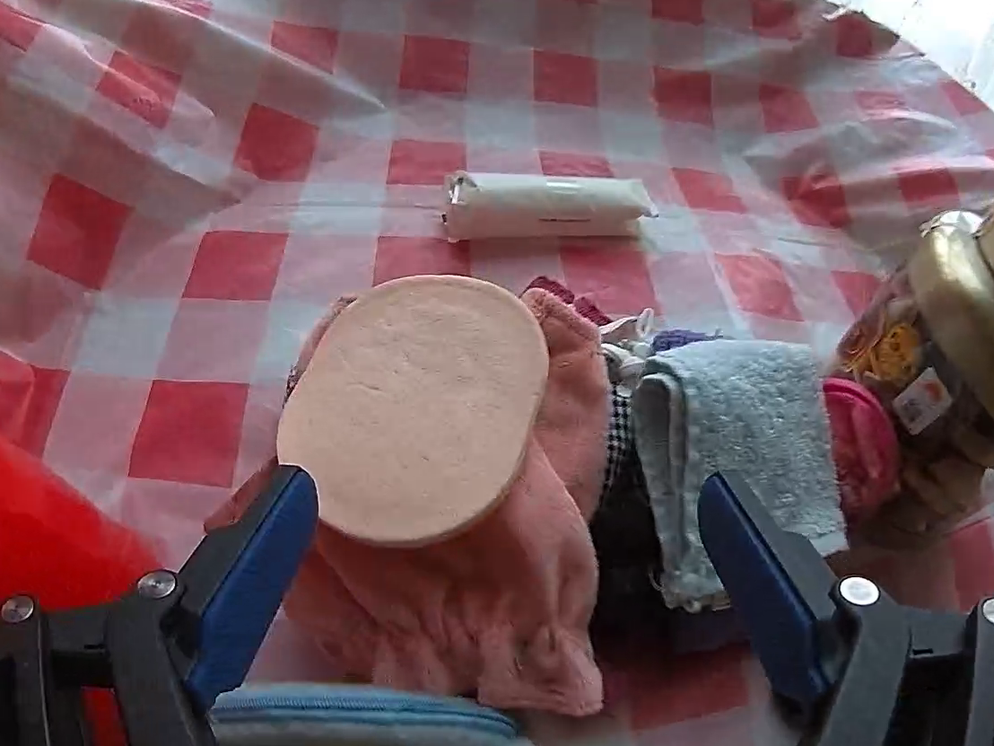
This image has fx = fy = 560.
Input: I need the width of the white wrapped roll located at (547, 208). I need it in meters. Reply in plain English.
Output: The white wrapped roll located at (547, 208) is approximately 0.038 m in width.
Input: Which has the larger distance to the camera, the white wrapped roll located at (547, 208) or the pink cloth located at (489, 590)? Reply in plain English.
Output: Depth comparison of the white wrapped roll located at (547, 208) and the pink cloth located at (489, 590): the farther is the white wrapped roll.
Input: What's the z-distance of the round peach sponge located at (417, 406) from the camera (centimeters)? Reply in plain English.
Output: The distance between the lens and the round peach sponge located at (417, 406) is 16.0 cm.
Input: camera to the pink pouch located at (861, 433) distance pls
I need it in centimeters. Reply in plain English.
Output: The pink pouch located at (861, 433) is at a depth of 20.4 cm.
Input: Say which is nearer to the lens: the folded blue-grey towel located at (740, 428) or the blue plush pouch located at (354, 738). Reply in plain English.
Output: Of the two, the folded blue-grey towel located at (740, 428) and the blue plush pouch located at (354, 738), the one nearest the camera is the blue plush pouch.
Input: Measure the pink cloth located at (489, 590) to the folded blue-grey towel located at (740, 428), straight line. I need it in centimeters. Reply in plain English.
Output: Measured point to point, the pink cloth located at (489, 590) and the folded blue-grey towel located at (740, 428) are 9.6 cm apart.
